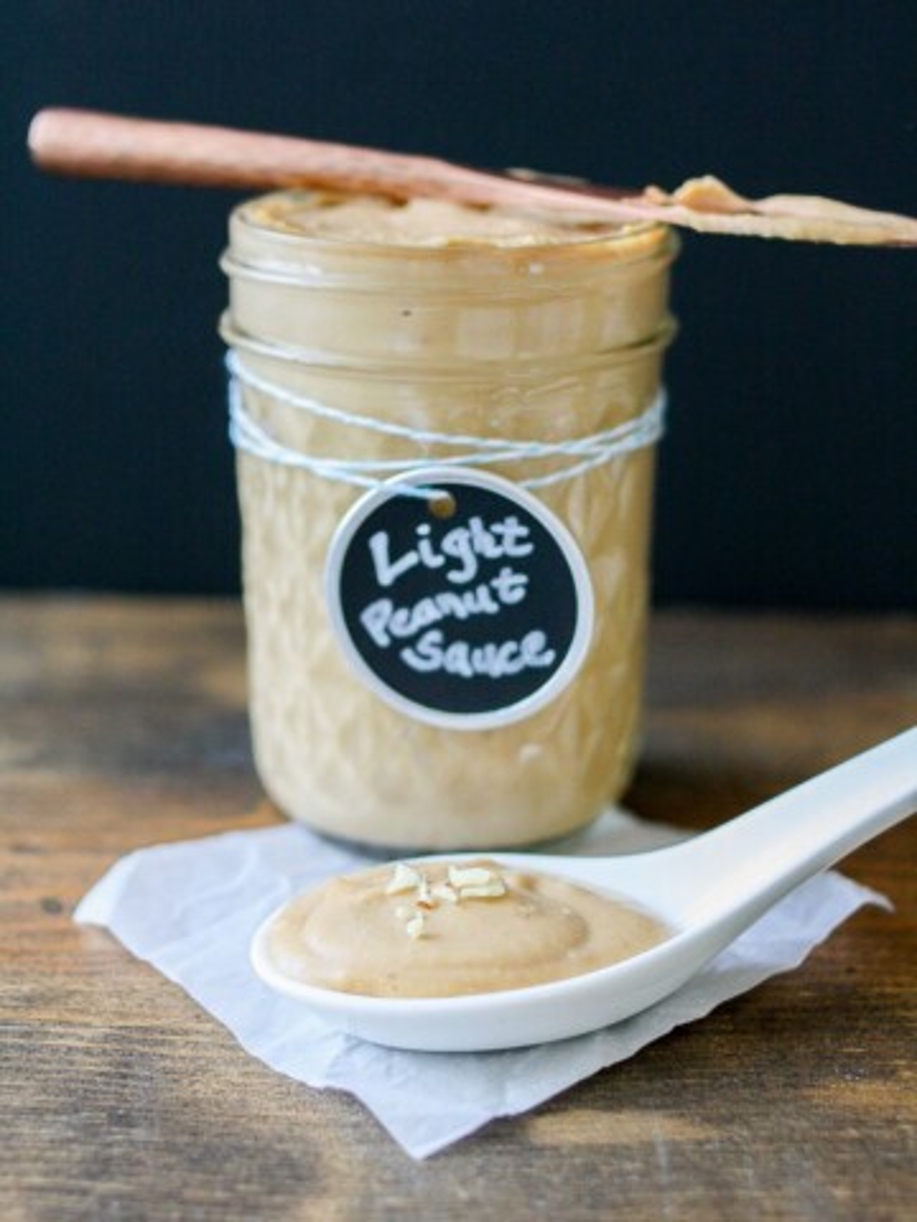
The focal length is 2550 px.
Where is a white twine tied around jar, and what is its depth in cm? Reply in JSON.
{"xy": [467, 444], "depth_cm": 39.2}
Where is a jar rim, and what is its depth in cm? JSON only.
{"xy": [444, 372], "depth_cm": 38.8}
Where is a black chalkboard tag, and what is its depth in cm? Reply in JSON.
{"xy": [459, 599], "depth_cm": 39.8}
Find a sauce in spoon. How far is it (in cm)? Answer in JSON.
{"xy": [454, 933], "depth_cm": 36.2}
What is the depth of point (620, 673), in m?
0.42
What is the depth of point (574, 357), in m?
0.39
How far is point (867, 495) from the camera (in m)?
0.52
